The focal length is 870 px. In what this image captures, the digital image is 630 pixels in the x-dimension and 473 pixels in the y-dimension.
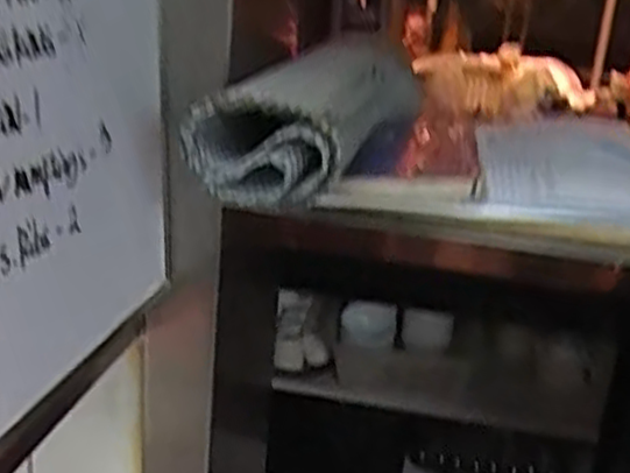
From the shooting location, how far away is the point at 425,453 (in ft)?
6.35

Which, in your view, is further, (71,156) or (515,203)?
(515,203)

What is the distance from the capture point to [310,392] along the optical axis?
1774 mm

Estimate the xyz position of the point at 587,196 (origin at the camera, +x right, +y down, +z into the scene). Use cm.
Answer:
(15.6, -2.3, 49.7)

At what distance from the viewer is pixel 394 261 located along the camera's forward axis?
70.38 inches

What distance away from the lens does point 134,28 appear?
1.558 feet

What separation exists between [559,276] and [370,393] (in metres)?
0.46

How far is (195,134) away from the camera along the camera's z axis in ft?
1.44

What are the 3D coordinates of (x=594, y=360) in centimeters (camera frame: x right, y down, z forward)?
(59.7, 26.5, 184.9)

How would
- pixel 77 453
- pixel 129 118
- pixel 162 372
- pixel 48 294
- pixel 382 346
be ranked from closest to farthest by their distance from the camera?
pixel 48 294 → pixel 129 118 → pixel 77 453 → pixel 162 372 → pixel 382 346

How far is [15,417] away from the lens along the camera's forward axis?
0.38 m

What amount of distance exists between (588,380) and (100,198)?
1.60m

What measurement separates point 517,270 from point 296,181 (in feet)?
4.69

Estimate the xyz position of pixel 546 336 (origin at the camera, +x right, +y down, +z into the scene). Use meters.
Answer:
(0.494, 0.212, 1.847)

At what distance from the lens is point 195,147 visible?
0.44 metres

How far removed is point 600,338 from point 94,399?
145.5 cm

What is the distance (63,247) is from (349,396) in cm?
142.5

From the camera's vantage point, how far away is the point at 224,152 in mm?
451

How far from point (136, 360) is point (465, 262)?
1.27 metres

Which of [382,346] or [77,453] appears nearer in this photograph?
[77,453]

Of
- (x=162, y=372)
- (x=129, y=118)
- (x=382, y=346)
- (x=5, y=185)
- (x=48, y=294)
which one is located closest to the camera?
(x=5, y=185)

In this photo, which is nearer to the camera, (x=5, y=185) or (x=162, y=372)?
(x=5, y=185)

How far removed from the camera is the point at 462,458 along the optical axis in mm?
1943
